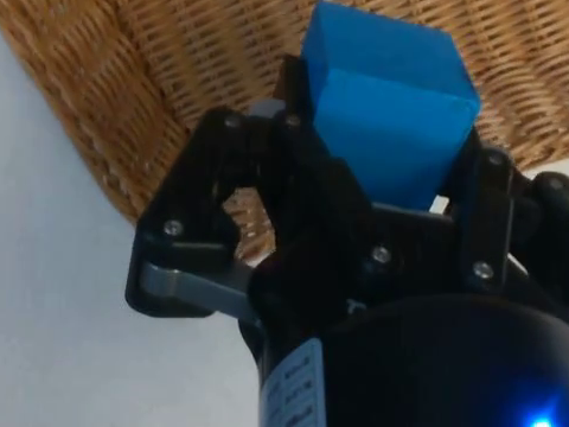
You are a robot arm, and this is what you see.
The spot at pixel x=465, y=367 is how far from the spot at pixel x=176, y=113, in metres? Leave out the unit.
0.285
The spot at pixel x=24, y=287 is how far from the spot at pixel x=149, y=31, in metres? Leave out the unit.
0.195
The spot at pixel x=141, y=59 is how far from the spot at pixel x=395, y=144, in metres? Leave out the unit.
0.198
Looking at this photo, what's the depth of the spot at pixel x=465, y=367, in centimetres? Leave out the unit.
11.1
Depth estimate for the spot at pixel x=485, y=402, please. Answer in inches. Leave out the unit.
4.2
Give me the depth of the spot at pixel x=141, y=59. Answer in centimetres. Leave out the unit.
35.9
